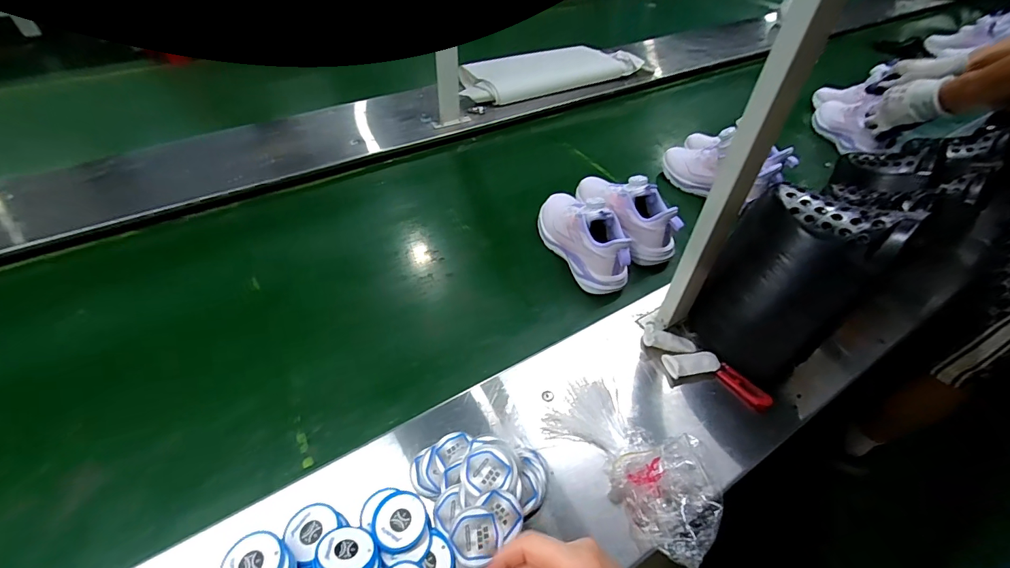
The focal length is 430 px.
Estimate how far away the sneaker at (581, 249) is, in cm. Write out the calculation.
Opposite edges: (551, 195), (625, 285)
Real size parallel to the image plane ≈ 18.6 cm
Apparent size = √((625 − 551)² + (285 − 195)²) = 117 px
Depth = focal length × real size / apparent size = 430 × 18.6 / 117 = 68.4 cm
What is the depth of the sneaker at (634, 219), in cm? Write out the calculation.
Opposite edges: (589, 176), (665, 262)
Real size parallel to the image plane ≈ 19.9 cm
Apparent size = √((665 − 589)² + (262 − 176)²) = 115 px
Depth = focal length × real size / apparent size = 430 × 19.9 / 115 = 74.4 cm
